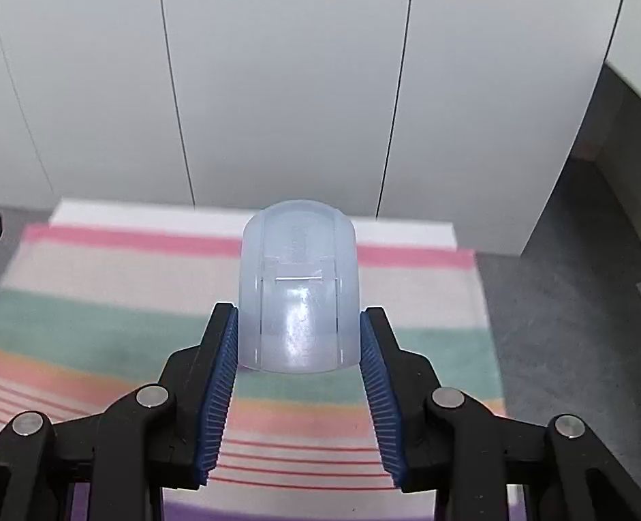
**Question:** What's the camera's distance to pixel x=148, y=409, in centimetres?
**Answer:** 7.1 centimetres

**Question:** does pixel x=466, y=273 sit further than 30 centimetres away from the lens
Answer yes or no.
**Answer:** Yes

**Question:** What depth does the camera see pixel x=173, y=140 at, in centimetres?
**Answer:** 89.9 centimetres

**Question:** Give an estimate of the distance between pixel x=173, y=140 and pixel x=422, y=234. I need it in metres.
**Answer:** 0.652 metres

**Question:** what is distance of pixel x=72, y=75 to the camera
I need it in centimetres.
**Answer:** 76.6 centimetres

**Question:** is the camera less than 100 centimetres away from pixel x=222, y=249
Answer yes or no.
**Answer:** Yes

